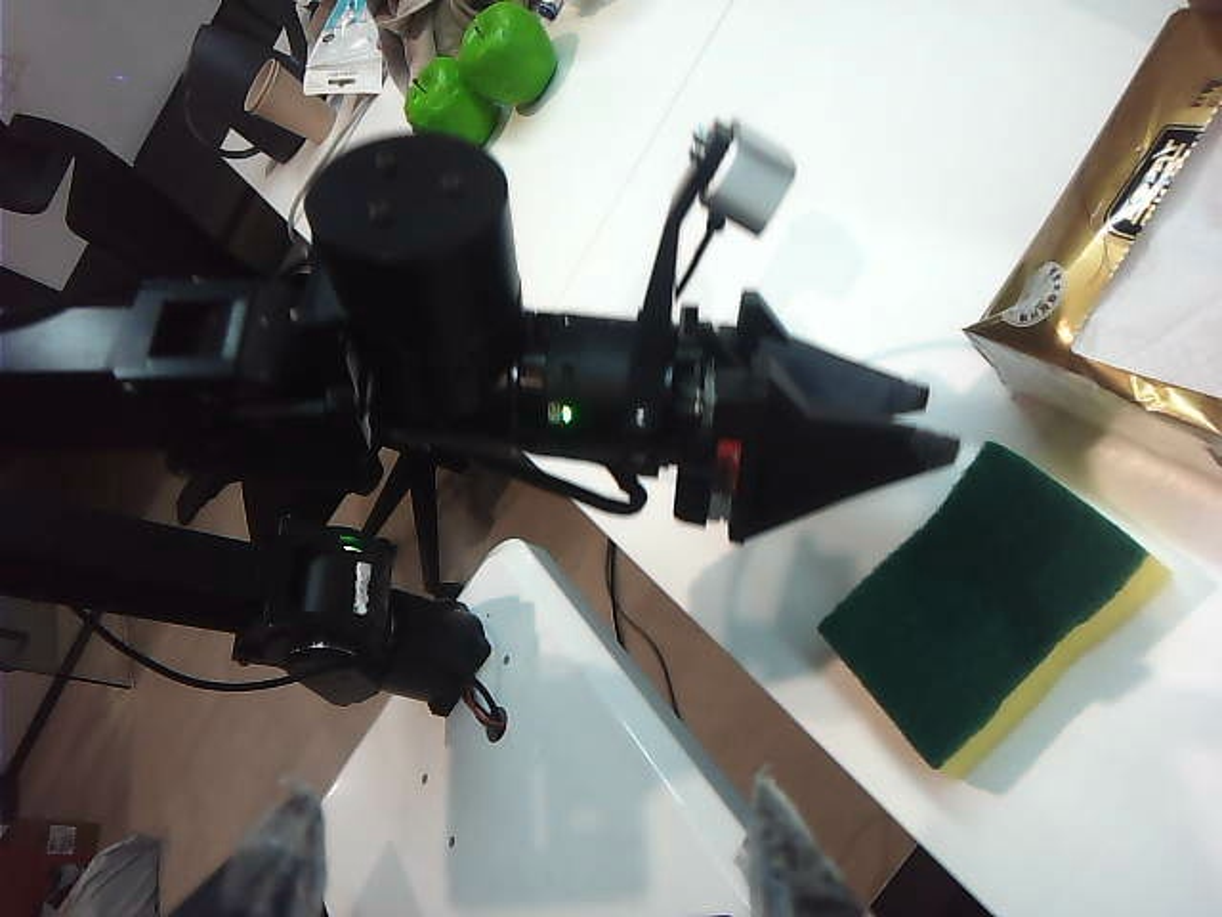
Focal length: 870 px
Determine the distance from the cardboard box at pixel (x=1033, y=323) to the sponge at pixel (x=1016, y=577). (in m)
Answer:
about 0.088 m
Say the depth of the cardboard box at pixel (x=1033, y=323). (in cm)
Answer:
about 29.4 cm
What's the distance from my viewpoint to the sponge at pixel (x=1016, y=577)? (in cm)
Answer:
about 30.6 cm
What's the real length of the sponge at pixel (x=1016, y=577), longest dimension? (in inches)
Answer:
about 3.9 in
